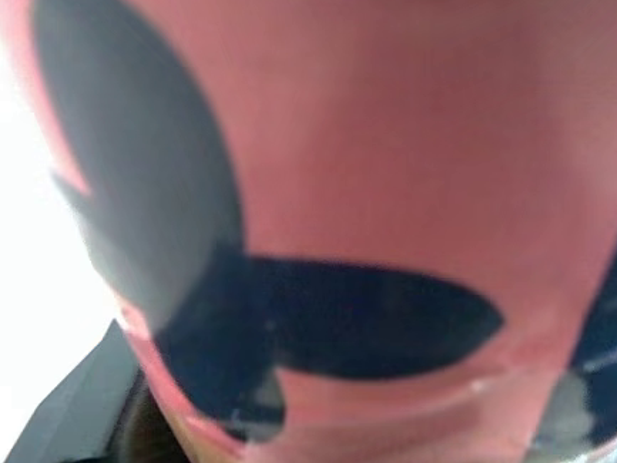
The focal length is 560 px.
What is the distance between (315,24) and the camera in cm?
3.6

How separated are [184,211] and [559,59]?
0.102 feet

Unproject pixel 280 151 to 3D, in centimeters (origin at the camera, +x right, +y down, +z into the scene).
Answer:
(-0.2, -0.6, 4.1)

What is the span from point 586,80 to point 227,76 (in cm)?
2.5

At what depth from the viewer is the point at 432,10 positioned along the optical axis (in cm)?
3.4

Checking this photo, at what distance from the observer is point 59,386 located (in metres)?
0.07

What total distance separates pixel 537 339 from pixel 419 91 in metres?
0.03

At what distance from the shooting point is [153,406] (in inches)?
2.68

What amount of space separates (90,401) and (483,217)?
50mm

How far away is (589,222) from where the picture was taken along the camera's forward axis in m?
0.04

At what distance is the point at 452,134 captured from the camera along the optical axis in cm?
3.8

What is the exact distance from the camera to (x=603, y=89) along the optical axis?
3.7 centimetres

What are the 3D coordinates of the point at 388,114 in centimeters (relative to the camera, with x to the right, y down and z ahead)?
(0.5, -0.8, 3.8)

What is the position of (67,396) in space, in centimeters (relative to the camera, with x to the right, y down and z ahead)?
(-2.8, 1.9, 6.8)

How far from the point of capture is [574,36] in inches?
1.38

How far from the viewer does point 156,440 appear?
0.220 feet
